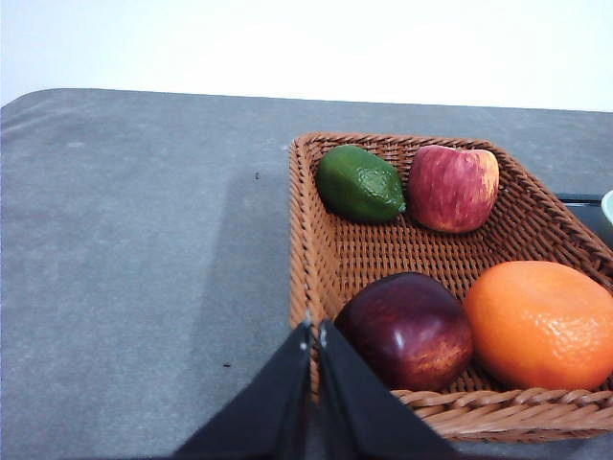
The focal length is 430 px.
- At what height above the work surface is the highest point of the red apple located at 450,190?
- 8.2 cm.
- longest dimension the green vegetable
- 8.1 cm.
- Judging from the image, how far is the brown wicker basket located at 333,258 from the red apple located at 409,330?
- 13.2 cm.
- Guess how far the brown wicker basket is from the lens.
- 32.3 cm.
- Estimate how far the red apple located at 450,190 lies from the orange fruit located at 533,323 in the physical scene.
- 14.3 cm.
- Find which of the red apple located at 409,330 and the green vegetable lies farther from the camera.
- The green vegetable.
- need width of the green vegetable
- 5.7 cm.
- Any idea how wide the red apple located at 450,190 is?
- 6.8 cm.
